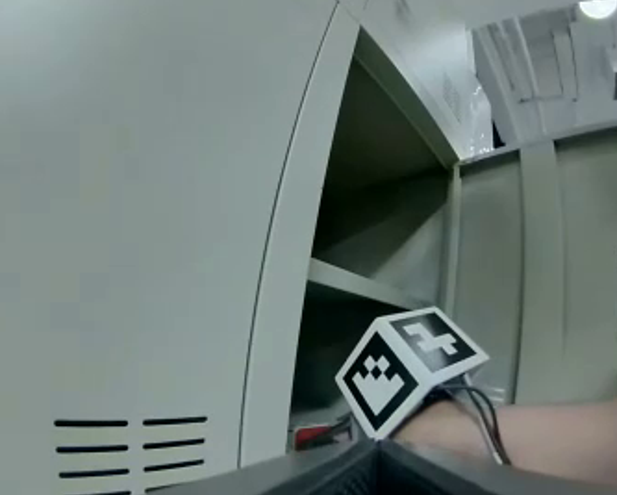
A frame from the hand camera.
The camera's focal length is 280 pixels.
The point at (454, 303) is how far from the camera?
a: 32.8cm b: 70.5cm c: 151.5cm d: 15.2cm
a
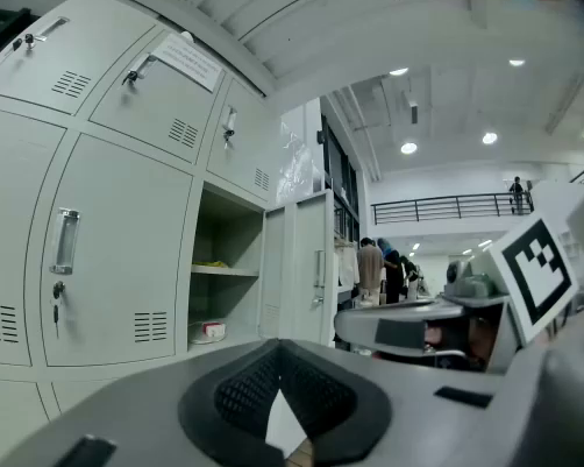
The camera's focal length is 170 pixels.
The point at (365, 375) is how far from the camera?
a: 5.8cm b: 23.2cm c: 2.9cm d: 11.6cm
a
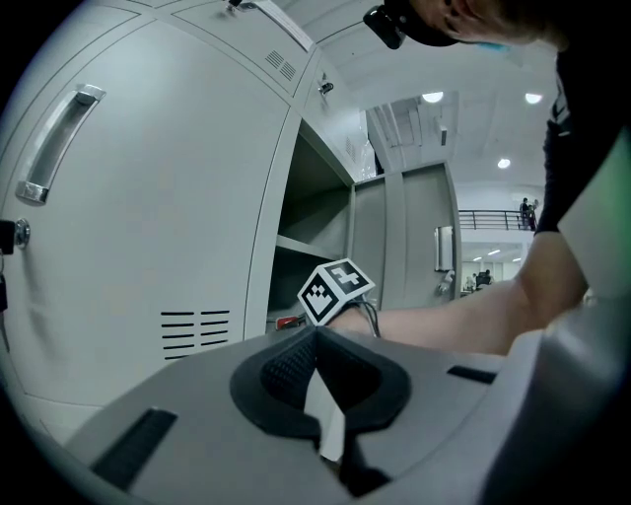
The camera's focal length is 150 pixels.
The point at (307, 275) is how far from the camera?
a: 101.1cm b: 14.7cm c: 53.1cm d: 27.9cm
c
